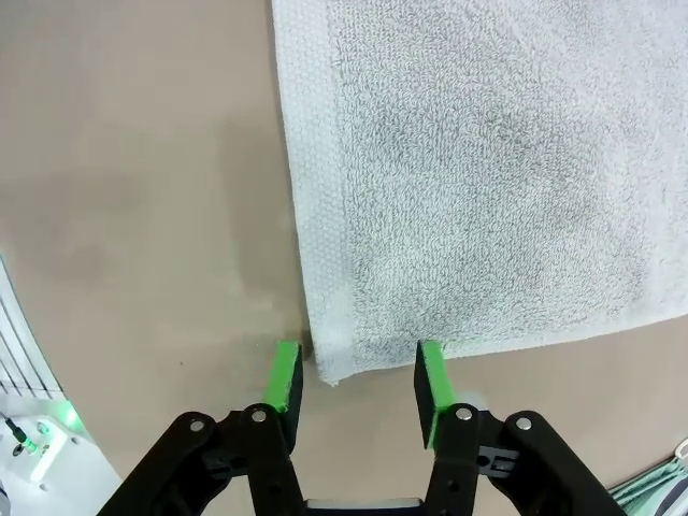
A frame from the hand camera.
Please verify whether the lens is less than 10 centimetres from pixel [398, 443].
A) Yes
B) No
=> B
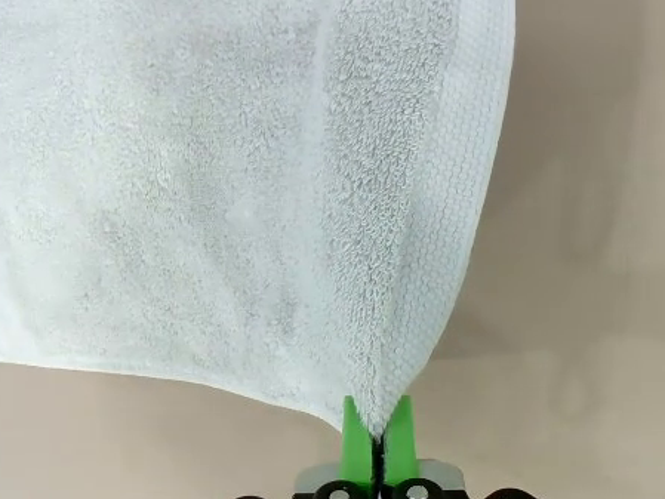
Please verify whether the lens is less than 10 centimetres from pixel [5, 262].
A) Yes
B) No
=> B
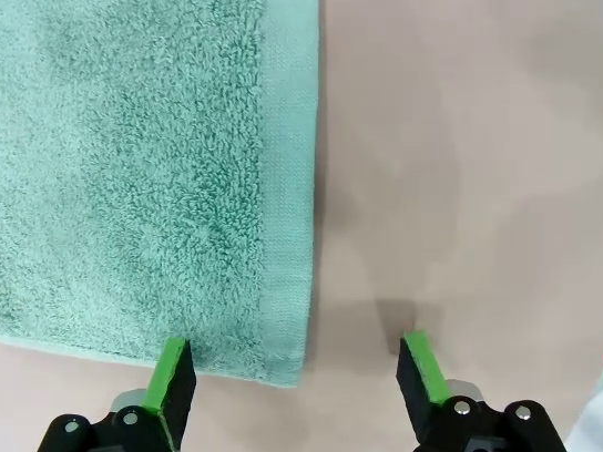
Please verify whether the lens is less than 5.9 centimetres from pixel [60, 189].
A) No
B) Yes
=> A
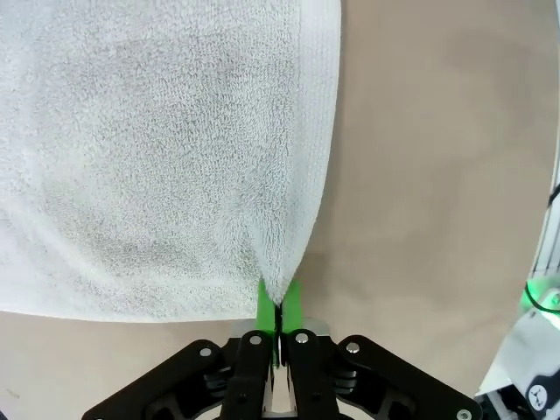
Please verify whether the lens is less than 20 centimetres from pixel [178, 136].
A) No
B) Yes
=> B
